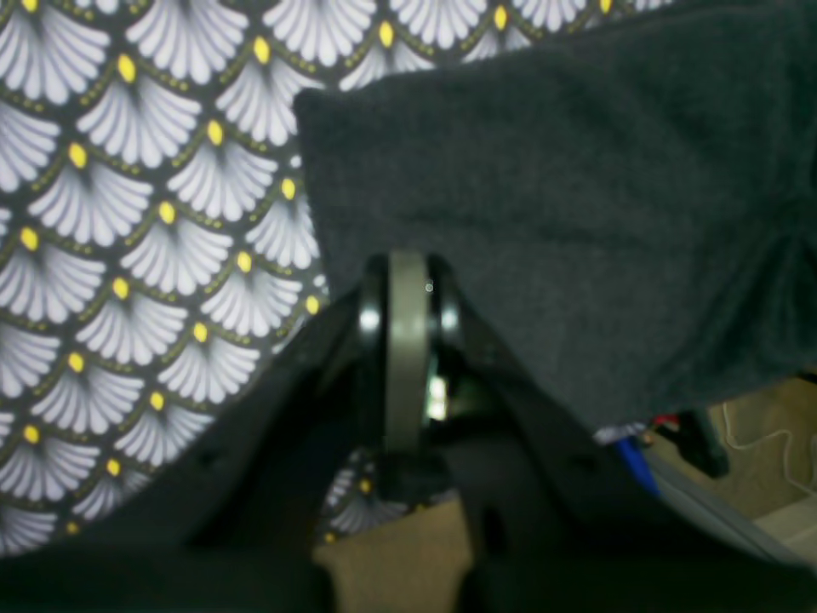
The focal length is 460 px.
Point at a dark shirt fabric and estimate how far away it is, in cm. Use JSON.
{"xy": [631, 169], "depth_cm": 15.4}
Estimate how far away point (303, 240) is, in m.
0.16
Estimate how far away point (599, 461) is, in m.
0.06
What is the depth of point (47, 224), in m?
0.14
